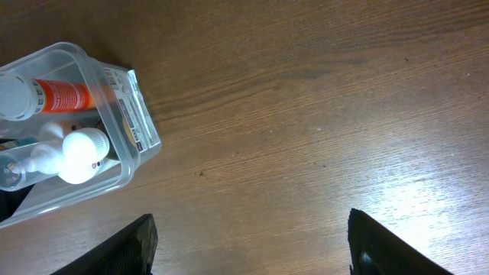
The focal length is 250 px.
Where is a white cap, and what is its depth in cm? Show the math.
Location: (85, 143)
Edges: (80, 129), (91, 163)
Apparent span = √((91 − 80)² + (163 − 129)²) = 36 px
Real span ≈ 3.0 cm
Depth = focal length × real span / apparent span = 250 × 3.0 / 36 = 20.8 cm
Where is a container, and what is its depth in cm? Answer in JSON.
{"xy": [59, 63], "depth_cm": 21.8}
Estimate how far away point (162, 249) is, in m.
0.345
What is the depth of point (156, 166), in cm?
32.4
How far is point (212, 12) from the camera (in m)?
0.283
